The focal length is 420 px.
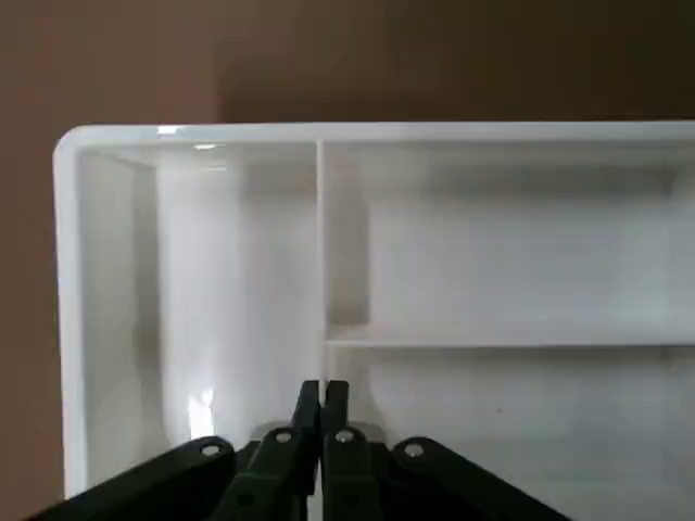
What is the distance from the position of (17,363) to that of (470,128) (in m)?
0.293

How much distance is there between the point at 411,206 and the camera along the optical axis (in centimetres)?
19.5

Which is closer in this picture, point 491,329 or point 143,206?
point 143,206

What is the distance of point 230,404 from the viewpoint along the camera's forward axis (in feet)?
0.684

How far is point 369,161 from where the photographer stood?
0.616 ft

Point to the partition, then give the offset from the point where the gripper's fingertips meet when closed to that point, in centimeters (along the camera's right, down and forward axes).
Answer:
[196, 281], offset (-6.3, -4.4, 3.9)

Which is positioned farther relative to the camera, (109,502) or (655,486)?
(655,486)

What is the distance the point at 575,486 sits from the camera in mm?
206

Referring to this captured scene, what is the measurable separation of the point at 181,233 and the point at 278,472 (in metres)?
0.131

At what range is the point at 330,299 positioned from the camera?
203 mm

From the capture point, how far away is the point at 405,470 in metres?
0.100

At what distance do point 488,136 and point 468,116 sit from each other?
0.252ft

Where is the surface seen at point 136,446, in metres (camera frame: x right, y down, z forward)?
(-0.091, 0.077, 0.178)

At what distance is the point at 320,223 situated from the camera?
0.177m

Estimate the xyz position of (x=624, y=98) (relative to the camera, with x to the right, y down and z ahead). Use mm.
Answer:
(135, -83, 204)

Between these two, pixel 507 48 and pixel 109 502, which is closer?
pixel 109 502

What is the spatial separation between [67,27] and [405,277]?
0.220 m

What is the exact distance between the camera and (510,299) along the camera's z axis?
8.02 inches
